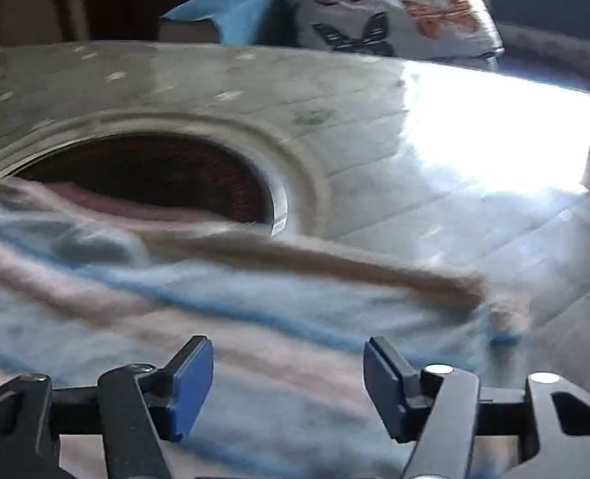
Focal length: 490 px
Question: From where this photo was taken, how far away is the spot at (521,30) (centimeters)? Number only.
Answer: 151.4

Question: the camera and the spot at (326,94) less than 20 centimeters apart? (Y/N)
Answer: N.

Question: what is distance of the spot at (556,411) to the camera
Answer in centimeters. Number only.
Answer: 7.8

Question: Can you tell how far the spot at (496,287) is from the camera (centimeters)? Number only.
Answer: 24.1

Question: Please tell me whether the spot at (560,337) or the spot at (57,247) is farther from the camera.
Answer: spot at (57,247)

